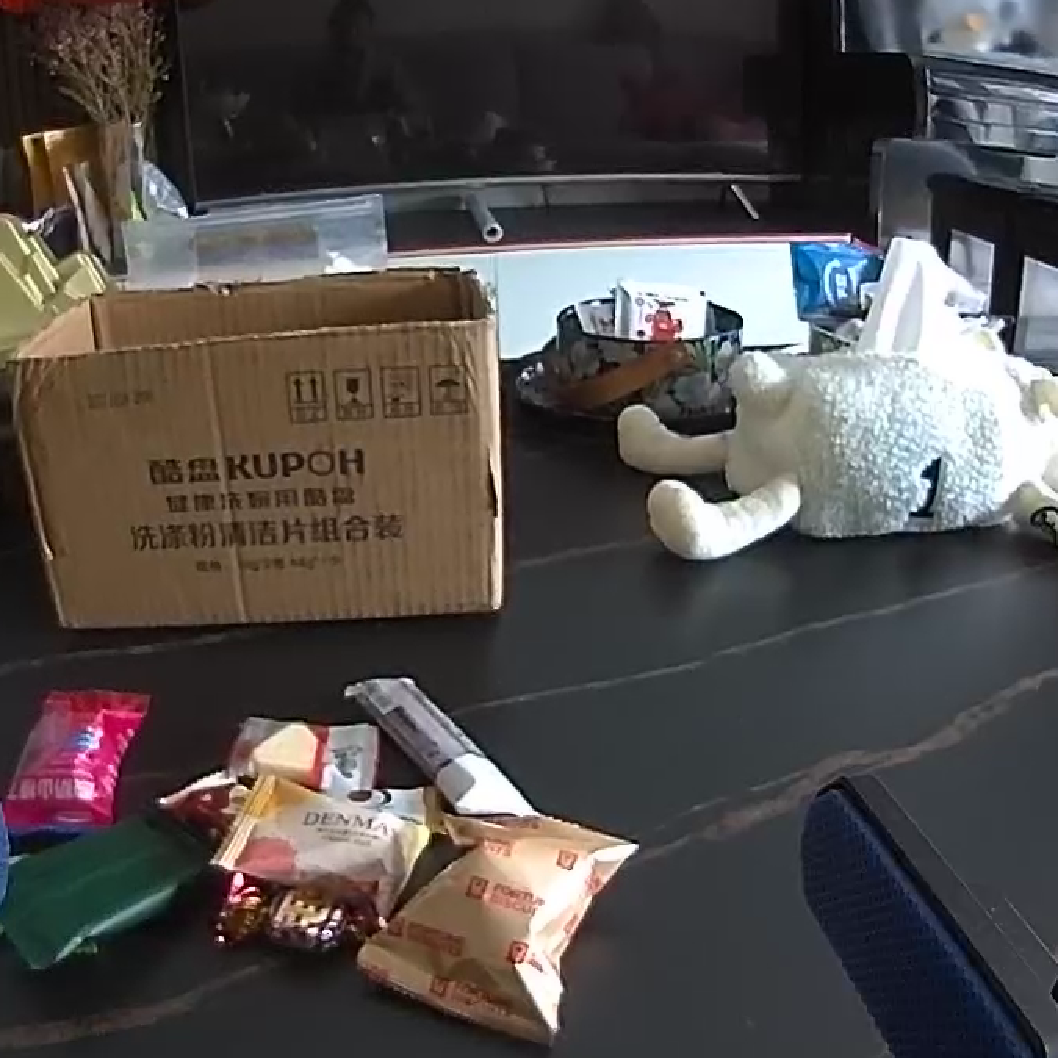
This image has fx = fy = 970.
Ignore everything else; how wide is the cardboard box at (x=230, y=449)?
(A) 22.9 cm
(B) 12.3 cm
A
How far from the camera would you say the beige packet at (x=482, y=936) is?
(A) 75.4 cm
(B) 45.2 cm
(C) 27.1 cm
C
